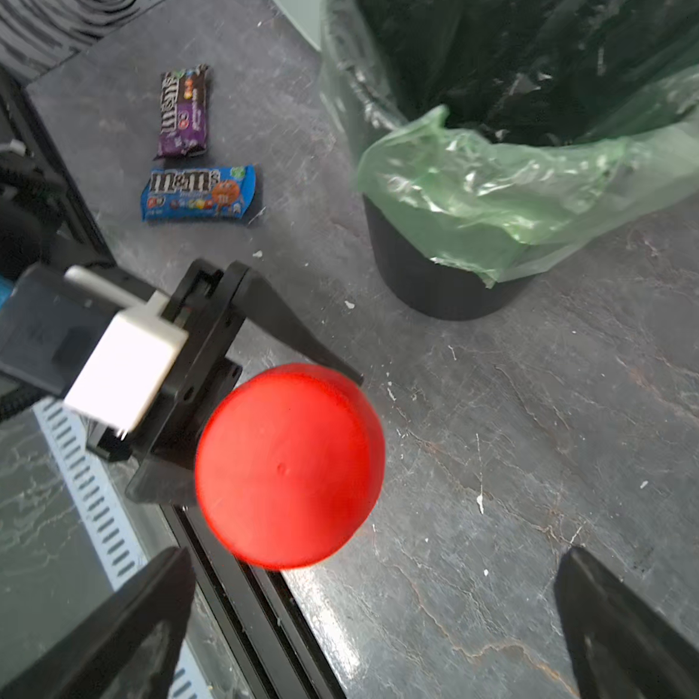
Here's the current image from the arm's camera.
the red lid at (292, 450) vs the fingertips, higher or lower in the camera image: higher
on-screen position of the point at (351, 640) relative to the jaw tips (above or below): below
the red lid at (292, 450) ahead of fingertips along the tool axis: 4.6 cm
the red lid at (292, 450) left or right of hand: left
